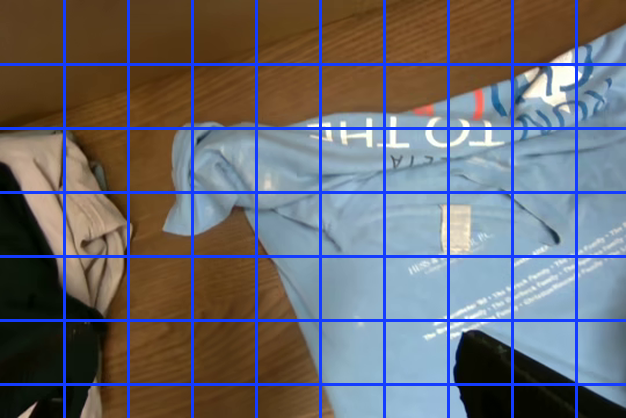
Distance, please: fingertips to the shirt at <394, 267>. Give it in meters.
0.298 m
